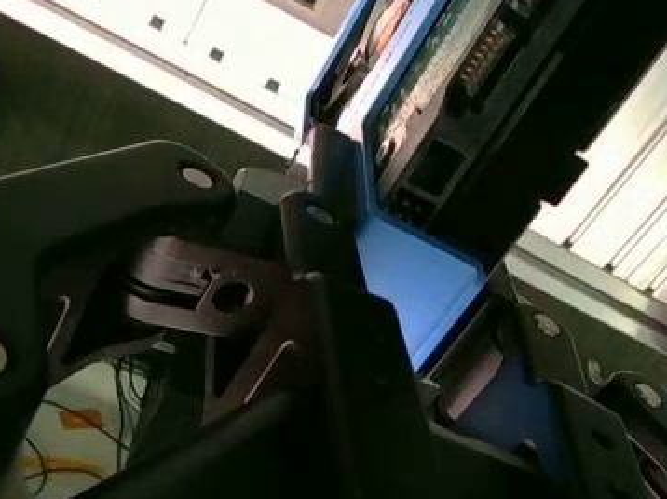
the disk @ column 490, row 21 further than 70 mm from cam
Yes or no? yes
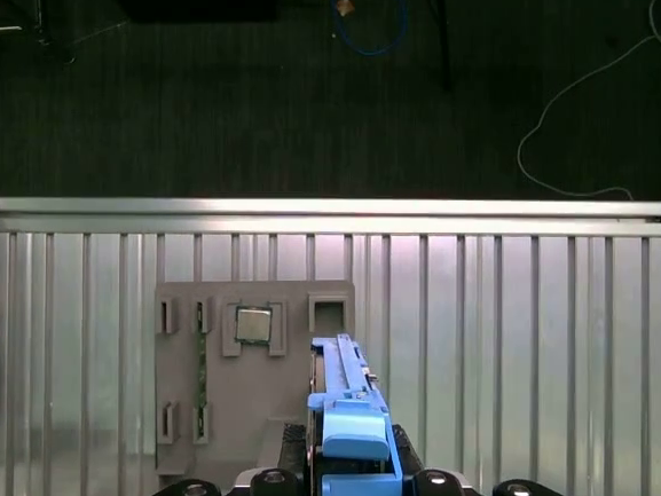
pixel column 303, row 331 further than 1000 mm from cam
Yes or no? no
